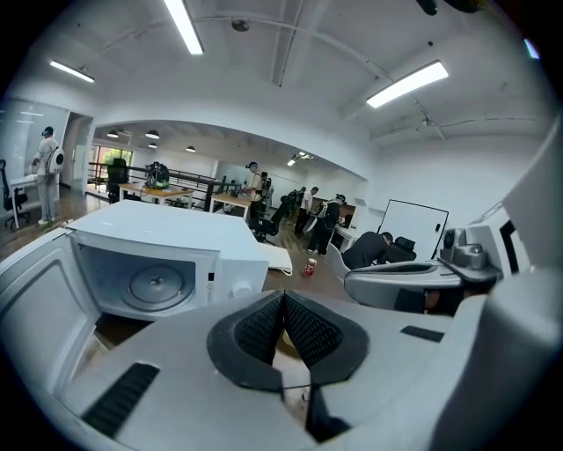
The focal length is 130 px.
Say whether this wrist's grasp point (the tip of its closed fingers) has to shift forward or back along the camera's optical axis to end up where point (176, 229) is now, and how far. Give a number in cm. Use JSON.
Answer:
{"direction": "forward", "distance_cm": 14.0}

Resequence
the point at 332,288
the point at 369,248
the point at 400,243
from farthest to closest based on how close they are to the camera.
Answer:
the point at 400,243, the point at 369,248, the point at 332,288

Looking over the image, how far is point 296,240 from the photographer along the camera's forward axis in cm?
353.9

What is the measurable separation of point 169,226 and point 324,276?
2.518ft

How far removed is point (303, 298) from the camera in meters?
0.094

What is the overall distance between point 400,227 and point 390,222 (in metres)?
0.275

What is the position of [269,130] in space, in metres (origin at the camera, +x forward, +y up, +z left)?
(2.313, 1.870, 0.245)

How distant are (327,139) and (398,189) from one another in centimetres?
183.4

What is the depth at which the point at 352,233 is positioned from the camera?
285.6cm

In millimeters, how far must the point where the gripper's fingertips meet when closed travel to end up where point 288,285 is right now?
521

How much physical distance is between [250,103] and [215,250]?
10.236ft

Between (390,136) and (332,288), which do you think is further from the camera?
(390,136)

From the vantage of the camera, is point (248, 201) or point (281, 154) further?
point (281, 154)

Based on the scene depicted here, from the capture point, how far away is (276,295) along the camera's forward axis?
0.322ft

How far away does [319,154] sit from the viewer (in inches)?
102.95

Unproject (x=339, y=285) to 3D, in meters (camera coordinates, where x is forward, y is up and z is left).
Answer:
(0.676, -0.342, -0.326)

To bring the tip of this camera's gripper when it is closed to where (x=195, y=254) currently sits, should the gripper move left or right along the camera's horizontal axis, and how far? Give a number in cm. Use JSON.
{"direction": "left", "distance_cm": 16.8}

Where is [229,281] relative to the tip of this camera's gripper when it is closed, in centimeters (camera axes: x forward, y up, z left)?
(12.6, -5.5, 11.0)

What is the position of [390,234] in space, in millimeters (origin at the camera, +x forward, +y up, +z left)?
(1496, -131, -1449)

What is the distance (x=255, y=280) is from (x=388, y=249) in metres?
1.777

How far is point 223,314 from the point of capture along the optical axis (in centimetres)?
6.1

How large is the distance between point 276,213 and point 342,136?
92.28 inches

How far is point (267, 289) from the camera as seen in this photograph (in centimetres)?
51.6

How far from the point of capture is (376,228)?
8.785 feet

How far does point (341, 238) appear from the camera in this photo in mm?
3228

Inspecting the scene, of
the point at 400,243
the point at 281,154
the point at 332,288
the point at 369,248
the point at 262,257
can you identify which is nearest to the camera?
the point at 262,257

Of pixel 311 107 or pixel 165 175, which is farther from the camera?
pixel 311 107
